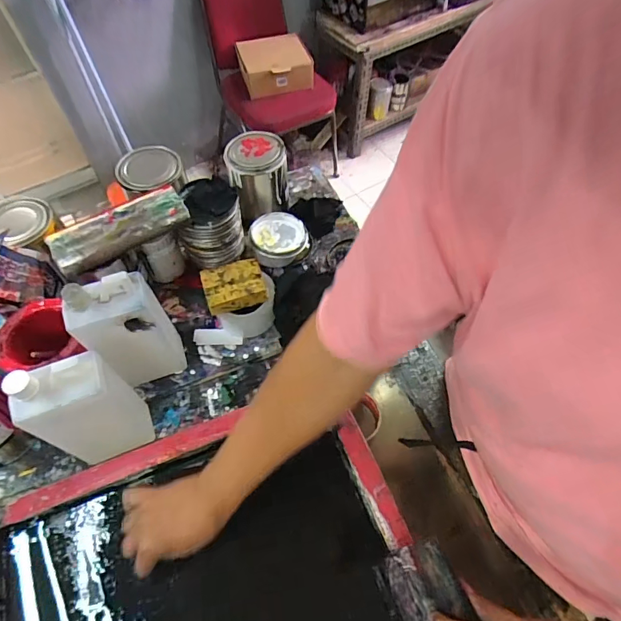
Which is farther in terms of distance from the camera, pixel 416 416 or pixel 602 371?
pixel 416 416

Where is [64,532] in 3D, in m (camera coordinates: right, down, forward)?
(-0.320, 0.290, 0.547)

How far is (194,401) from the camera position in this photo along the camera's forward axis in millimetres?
656

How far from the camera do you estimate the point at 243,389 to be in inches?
26.34

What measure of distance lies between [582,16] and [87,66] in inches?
76.15

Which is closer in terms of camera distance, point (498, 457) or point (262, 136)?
point (498, 457)

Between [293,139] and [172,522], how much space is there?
209.1cm

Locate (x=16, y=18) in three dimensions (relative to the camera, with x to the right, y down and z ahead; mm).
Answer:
(-1018, -1011, 1448)

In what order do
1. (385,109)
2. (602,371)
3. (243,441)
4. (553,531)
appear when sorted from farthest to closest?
(385,109), (243,441), (553,531), (602,371)

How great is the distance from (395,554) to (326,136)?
7.161ft

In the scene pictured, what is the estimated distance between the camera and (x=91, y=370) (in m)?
0.473

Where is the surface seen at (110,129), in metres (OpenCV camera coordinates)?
(-0.896, -0.808, 1.875)

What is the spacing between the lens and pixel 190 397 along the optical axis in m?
0.658

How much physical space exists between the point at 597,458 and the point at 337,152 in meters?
2.152

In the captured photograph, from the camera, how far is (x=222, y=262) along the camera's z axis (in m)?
0.746

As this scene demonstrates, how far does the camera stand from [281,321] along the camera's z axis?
68.2 centimetres

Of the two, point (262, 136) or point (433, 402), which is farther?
point (262, 136)

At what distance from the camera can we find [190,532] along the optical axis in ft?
1.505

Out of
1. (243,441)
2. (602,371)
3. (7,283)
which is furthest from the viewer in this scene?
(7,283)

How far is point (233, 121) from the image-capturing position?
1772 mm

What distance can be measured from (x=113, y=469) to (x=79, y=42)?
5.475 feet

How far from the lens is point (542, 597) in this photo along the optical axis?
54.8cm

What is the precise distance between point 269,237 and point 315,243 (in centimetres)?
10.8
